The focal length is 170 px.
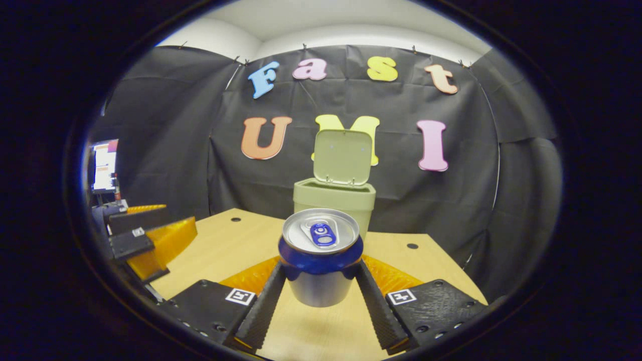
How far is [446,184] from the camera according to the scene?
651 mm

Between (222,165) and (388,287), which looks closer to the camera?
(388,287)

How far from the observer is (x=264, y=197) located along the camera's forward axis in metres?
0.88

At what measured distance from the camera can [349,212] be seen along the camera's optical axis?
1.161ft

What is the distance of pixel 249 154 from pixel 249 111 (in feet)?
1.08

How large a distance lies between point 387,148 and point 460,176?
44.5 centimetres

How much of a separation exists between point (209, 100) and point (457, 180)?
1.59 metres

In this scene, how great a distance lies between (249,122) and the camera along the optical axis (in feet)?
2.77

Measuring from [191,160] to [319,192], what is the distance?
87.0 centimetres

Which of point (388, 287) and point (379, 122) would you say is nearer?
point (388, 287)

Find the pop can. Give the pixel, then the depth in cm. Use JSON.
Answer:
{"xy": [321, 255], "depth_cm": 9.2}

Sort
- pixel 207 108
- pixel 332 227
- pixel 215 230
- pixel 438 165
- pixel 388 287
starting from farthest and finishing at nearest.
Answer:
pixel 207 108 > pixel 438 165 > pixel 215 230 > pixel 332 227 > pixel 388 287

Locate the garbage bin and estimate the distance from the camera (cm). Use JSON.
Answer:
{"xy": [334, 199], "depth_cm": 35.4}

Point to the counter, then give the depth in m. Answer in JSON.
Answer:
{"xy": [241, 240], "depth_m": 0.545}

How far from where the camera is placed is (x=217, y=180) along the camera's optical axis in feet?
2.96

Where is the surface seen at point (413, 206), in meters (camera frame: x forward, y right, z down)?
(0.733, 0.466, 0.122)

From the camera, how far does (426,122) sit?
0.65 meters

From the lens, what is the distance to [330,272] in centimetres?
8.8

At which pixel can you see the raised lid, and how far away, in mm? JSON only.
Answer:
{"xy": [343, 157], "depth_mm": 524}

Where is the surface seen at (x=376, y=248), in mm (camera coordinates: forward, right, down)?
(586, 216, 289)

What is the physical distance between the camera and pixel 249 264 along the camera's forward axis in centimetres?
40.4
